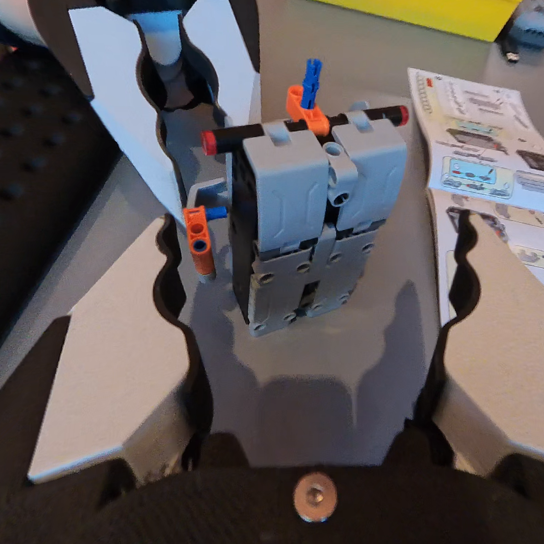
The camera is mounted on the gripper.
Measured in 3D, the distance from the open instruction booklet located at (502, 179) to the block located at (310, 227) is 219 millimeters.
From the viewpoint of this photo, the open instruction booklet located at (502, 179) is 262 millimeters away.
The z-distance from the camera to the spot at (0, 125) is 238 millimeters.
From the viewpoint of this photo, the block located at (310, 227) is 132 millimeters away.
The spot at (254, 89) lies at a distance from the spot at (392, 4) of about 357 millimeters.
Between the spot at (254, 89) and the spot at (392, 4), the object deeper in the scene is the spot at (392, 4).
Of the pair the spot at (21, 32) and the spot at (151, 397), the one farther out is the spot at (21, 32).
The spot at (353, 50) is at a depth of 364 millimeters.
